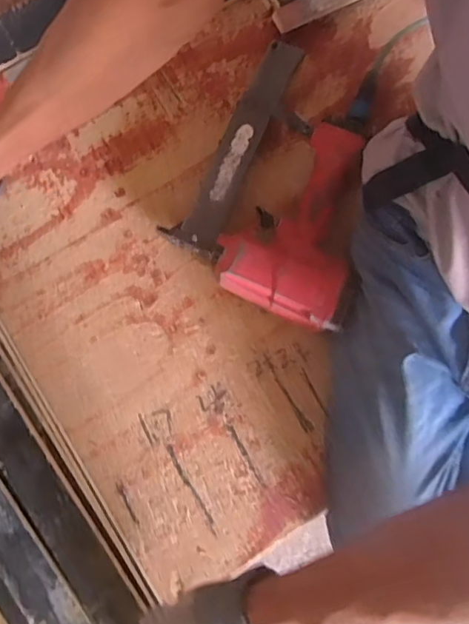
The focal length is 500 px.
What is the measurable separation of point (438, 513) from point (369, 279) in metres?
0.26

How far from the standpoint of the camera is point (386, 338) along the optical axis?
567mm

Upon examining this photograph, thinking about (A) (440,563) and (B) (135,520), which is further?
(B) (135,520)

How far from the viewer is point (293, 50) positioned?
647 millimetres

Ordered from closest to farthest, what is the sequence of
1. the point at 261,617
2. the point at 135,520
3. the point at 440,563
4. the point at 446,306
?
the point at 440,563
the point at 261,617
the point at 446,306
the point at 135,520

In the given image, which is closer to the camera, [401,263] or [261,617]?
[261,617]

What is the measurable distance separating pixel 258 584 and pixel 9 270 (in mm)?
430

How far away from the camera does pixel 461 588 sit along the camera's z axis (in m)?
0.36

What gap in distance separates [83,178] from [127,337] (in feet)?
0.70

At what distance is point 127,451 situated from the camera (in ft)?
1.96

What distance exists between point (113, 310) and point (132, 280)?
0.04 meters

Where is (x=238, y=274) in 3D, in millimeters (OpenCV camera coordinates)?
(2, -45, 566)

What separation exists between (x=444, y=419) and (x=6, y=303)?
1.708ft

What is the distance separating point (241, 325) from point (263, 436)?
0.454 feet

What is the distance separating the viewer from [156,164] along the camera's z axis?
631mm

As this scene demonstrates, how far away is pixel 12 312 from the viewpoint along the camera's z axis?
58.1cm

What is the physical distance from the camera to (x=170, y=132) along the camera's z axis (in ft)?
2.09

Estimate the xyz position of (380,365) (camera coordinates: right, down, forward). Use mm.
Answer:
(156, 55, 575)

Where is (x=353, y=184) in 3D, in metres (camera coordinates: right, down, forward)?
(0.151, -0.168, 0.653)

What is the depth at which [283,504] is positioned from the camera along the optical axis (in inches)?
24.77

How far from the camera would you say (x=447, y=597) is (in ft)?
1.19

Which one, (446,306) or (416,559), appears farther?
(446,306)

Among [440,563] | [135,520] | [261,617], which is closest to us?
[440,563]
